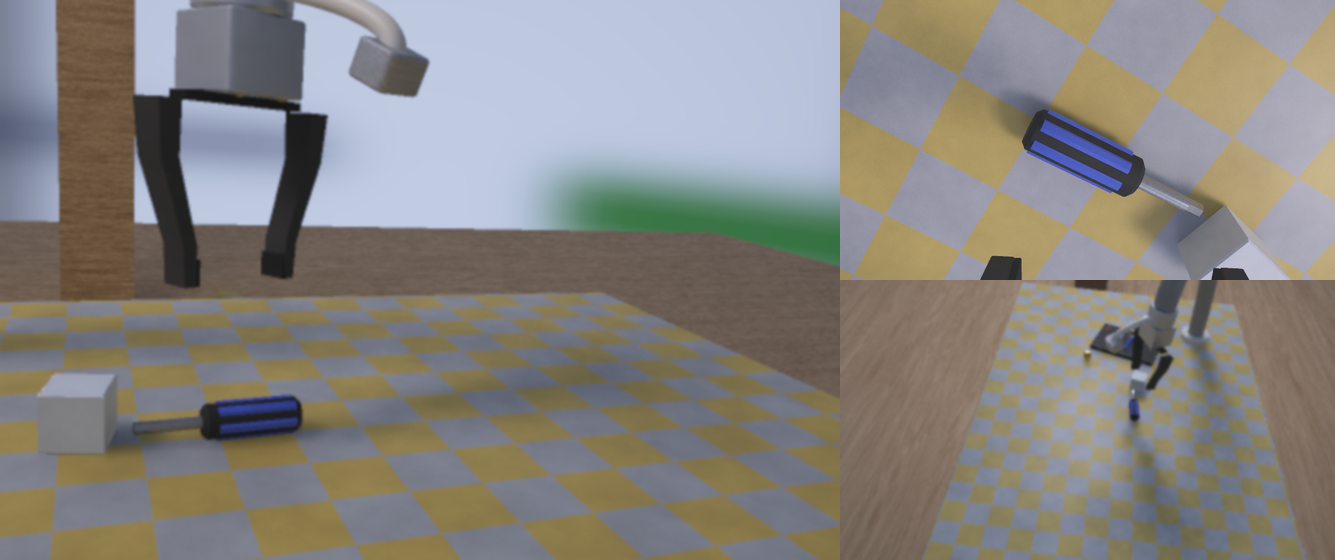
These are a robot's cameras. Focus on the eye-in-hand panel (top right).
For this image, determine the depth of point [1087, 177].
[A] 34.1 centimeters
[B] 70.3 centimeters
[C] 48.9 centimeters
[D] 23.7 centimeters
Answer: D
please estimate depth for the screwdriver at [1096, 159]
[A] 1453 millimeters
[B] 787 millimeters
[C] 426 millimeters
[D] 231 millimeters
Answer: D
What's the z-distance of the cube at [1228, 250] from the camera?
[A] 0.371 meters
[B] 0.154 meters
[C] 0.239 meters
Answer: C
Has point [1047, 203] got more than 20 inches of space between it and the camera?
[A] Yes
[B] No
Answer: B
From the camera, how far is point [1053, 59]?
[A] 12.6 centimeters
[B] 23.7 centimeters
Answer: B
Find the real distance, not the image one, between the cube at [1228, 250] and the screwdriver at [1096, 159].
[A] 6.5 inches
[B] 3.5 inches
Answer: B
